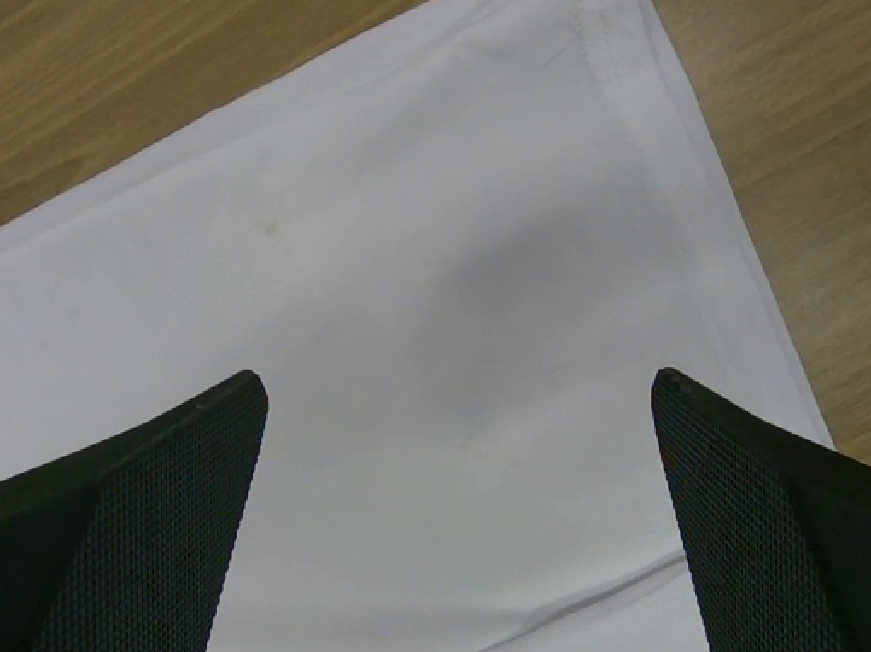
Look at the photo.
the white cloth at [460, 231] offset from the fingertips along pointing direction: 0.083 metres
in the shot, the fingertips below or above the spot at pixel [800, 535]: above
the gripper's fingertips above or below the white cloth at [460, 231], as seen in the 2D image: below
